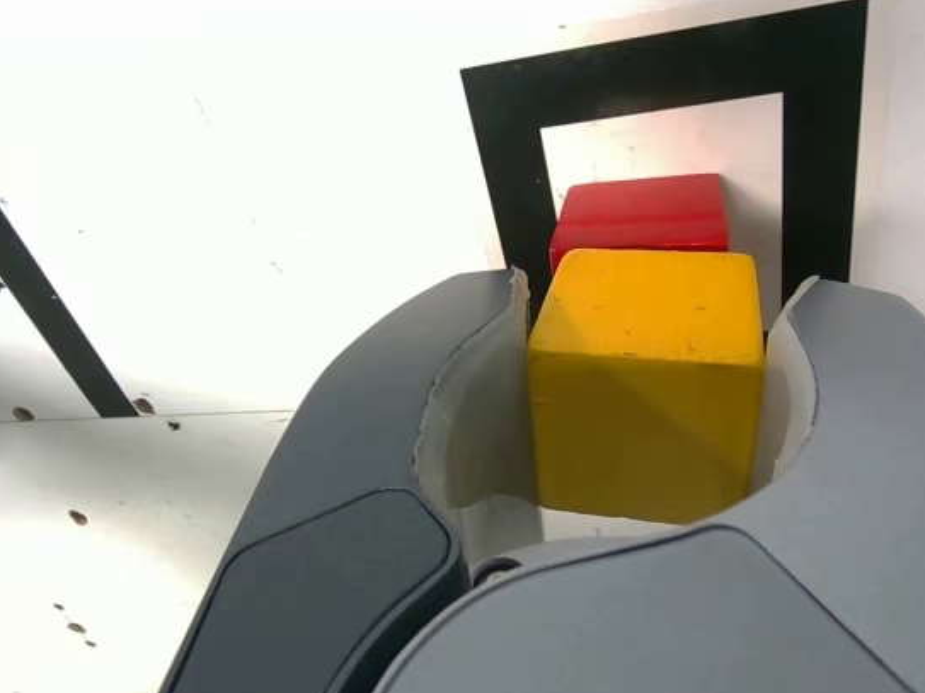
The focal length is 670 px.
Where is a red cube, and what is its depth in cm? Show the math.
Pixel: (643, 215)
Edges: (556, 229), (724, 209)
Size in the image = √((724 − 556)² + (229 − 209)²) = 169 px
Real size ≈ 3.9 cm
Distance = focal length × real size ÷ size in the image = 670 × 3.9 ÷ 169 = 15.5 cm
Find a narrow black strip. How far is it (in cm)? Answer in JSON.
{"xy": [43, 310], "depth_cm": 24.7}
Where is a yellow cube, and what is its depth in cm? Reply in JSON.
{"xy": [649, 390], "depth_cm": 10.7}
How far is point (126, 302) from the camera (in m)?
0.24
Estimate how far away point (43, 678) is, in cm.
44.6
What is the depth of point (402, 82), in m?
0.18
